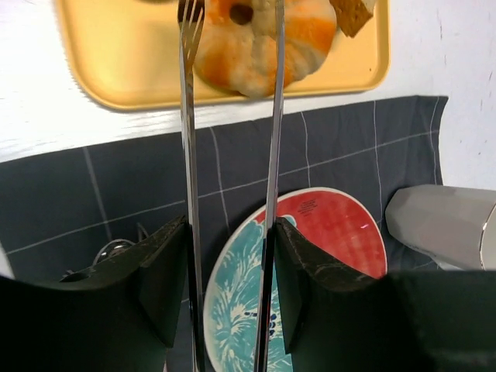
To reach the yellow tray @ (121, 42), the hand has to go left.
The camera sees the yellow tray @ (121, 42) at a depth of 22 cm.
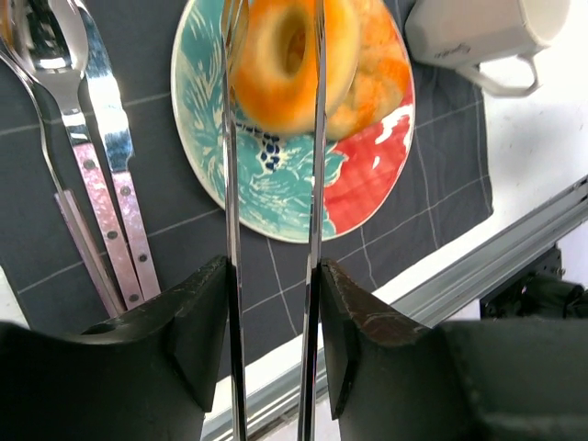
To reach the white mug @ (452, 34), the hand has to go right.
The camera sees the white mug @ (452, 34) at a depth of 30 cm.
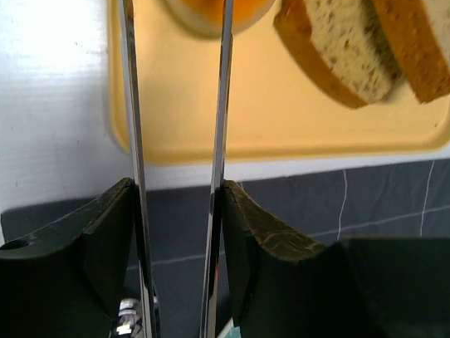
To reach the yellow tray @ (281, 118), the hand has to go right.
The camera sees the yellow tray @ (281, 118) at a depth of 25 cm.
